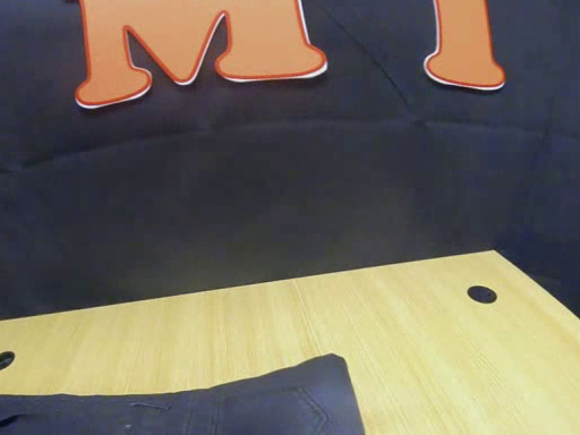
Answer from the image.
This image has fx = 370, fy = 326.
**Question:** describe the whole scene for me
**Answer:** A light wood-grain table stands against a dark fabric-like backdrop, with a dark garment that looks like folded trousers lying at its near edge. Large orange letters with red outlines are on the backdrop, cut off by the top of the frame. The tabletop has round black fittings that look like cable grommets.

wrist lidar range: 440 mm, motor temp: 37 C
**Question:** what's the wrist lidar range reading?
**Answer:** The wrist lidar range reads 440 mm.

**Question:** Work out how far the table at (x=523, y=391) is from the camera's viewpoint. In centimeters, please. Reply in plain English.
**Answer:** 32.6 cm, roughly.

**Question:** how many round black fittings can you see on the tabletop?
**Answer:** Two, one of them cut off by the frame.

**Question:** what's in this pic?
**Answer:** A light wood table with a dark folded garment on it, in front of a dark backdrop with big orange letters.

